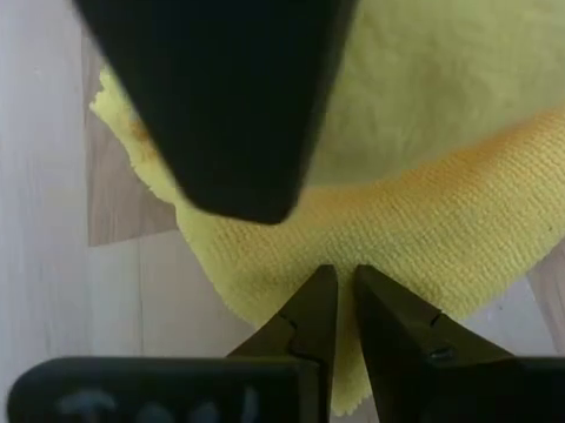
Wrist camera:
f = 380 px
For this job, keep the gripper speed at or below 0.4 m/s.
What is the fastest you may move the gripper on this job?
I may move the gripper at up to 0.4 m/s.
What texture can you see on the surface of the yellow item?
fine ribbed texture
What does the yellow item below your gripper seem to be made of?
soft fabric
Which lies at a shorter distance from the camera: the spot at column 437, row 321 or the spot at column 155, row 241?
The spot at column 437, row 321
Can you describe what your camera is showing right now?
A rumpled yellow cloth lies on a light wood-look surface, with dark gripper parts in the foreground.
